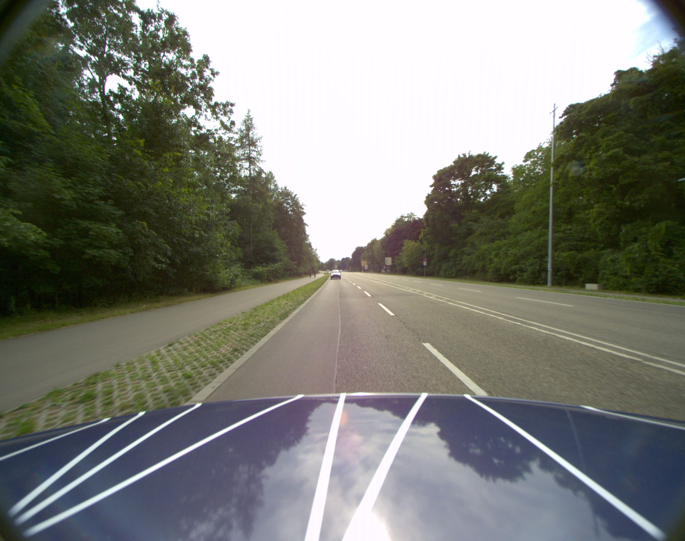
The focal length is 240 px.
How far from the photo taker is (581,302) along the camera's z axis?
32.1ft

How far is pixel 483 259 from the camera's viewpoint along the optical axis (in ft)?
91.0

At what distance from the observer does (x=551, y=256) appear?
18.5 m

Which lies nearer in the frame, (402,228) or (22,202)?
(22,202)

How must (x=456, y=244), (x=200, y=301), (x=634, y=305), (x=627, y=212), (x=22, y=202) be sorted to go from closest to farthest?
1. (x=22, y=202)
2. (x=634, y=305)
3. (x=200, y=301)
4. (x=627, y=212)
5. (x=456, y=244)

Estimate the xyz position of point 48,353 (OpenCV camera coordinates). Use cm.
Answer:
(-614, 168, 501)

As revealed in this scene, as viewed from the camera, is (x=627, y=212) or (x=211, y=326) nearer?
(x=211, y=326)

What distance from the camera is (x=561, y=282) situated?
18.6 m

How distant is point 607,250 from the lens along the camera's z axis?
16.6 metres

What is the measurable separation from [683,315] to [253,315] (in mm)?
13371

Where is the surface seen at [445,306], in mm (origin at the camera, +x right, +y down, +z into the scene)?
(4053, 1332, 9588)

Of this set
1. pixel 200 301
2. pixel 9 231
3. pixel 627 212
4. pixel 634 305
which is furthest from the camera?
pixel 627 212

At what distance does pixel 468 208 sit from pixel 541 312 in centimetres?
3426

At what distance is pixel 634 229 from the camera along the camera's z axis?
1353 cm

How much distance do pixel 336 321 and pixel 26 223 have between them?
1100cm

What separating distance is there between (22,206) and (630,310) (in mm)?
20904

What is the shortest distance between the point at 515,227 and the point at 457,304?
821 inches

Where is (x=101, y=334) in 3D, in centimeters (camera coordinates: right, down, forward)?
(-651, 166, 648)

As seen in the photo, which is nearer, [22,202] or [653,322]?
[653,322]

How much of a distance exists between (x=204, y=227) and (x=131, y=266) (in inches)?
245

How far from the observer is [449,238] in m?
40.7

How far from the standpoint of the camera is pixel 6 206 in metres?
6.63

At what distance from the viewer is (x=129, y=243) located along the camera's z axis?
973cm
